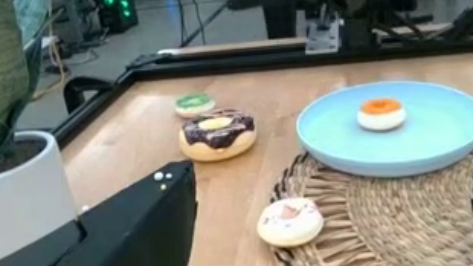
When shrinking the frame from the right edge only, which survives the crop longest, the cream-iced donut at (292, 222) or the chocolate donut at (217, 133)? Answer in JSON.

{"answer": "the chocolate donut"}

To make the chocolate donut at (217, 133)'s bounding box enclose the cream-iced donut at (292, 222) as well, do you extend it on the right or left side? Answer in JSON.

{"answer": "right"}

